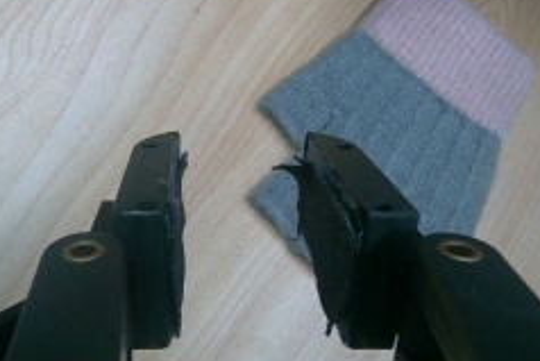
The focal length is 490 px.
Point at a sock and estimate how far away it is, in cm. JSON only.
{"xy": [418, 87], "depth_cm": 22.3}
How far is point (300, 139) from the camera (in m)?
0.211
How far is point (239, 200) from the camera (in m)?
0.205
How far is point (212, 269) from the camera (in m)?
0.194
